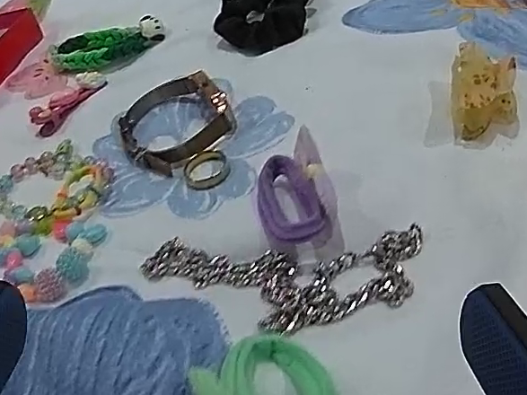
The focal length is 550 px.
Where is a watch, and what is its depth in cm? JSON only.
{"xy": [200, 86], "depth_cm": 30.0}
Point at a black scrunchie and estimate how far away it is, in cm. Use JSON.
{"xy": [285, 13], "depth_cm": 32.6}
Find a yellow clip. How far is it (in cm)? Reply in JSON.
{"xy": [485, 99], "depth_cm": 23.5}
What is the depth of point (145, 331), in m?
0.184
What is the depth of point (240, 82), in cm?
31.6
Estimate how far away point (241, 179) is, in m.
0.257
